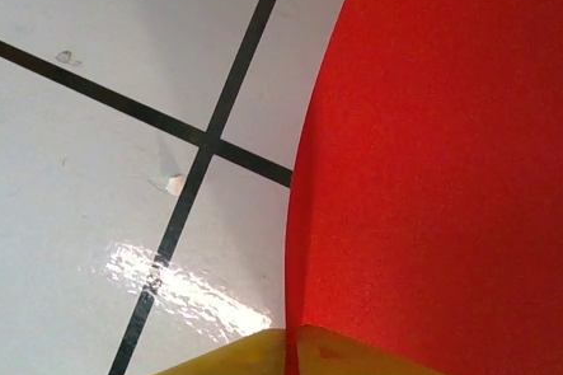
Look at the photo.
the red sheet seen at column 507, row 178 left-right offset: Right by 4.5 centimeters
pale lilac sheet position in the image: Not in this picture
